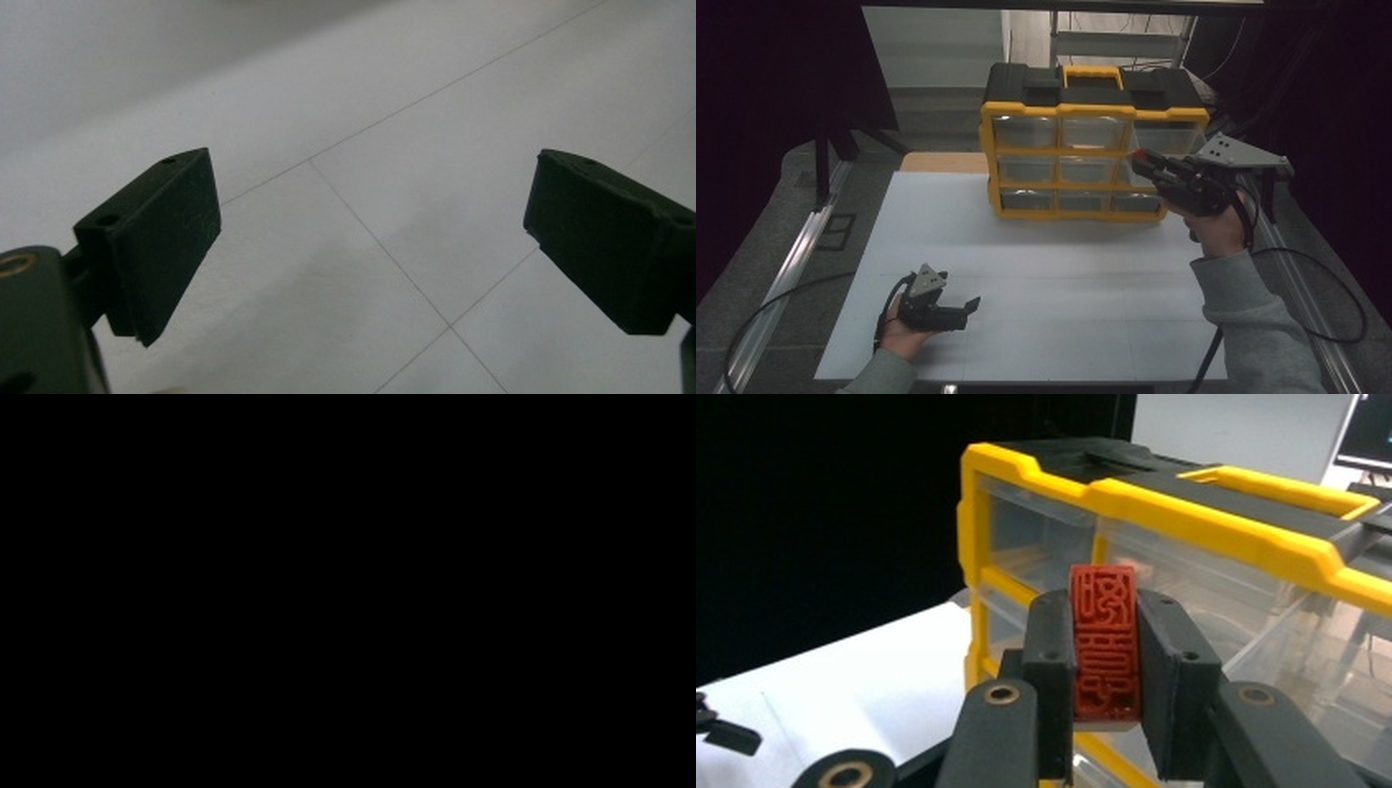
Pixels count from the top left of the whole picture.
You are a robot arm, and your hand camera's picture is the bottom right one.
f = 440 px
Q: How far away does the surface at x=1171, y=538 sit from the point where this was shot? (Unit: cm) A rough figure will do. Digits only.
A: 22
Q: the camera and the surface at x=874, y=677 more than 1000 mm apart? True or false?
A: False.
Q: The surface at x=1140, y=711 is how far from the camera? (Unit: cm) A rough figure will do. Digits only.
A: 9
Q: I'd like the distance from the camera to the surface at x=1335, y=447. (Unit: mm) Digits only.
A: 1345
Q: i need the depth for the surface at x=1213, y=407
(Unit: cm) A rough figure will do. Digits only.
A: 157
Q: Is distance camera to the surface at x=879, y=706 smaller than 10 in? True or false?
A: False.
